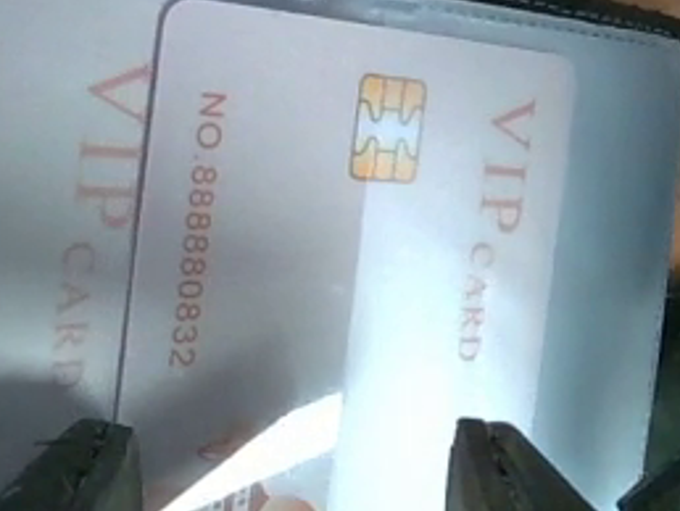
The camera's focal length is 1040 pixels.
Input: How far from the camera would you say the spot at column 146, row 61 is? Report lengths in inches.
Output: 3.7in
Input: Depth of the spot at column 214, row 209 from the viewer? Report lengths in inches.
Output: 4.0in
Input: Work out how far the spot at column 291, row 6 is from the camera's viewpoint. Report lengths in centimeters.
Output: 10.3cm
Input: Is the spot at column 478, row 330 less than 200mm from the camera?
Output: yes
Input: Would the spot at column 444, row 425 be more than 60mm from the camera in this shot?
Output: yes
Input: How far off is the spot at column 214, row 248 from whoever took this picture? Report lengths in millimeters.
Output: 103mm
